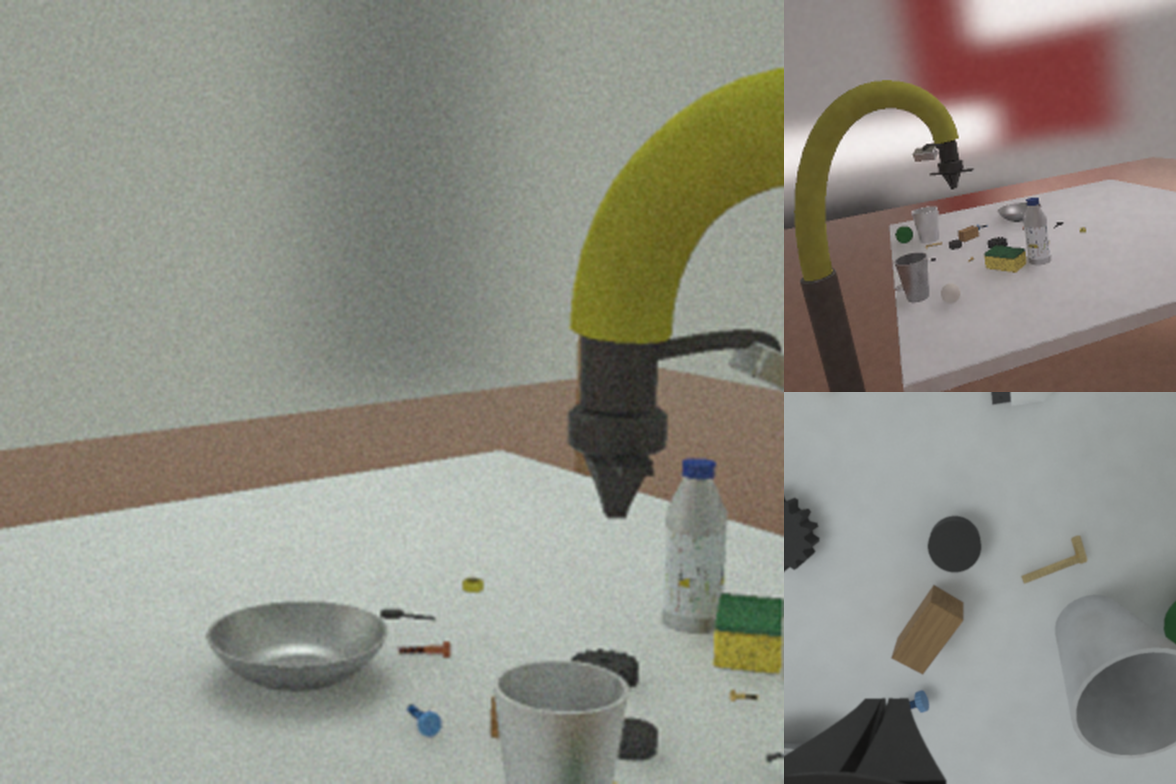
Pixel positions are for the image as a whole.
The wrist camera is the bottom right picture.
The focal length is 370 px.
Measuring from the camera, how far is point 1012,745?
370 millimetres

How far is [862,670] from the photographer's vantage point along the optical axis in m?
0.327

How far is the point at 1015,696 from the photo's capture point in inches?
13.58

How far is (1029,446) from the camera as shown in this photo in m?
0.260

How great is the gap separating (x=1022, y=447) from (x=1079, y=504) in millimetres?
59

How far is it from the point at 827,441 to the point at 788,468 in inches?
1.38

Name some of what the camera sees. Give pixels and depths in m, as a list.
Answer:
- block (929, 630): 0.277 m
- cap (954, 544): 0.268 m
- cup (1131, 688): 0.285 m
- bolt (920, 701): 0.322 m
- hex key (1060, 563): 0.289 m

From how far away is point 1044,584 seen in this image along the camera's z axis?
0.988ft

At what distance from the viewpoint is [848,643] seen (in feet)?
1.035

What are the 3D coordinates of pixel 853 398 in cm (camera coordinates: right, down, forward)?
(-8.3, -12.4, 24.3)

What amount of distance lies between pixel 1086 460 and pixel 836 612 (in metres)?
0.226

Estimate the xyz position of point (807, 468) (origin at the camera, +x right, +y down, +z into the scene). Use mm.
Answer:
(-121, -84, 258)

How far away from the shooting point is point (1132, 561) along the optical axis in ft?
0.974

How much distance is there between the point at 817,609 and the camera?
0.988ft
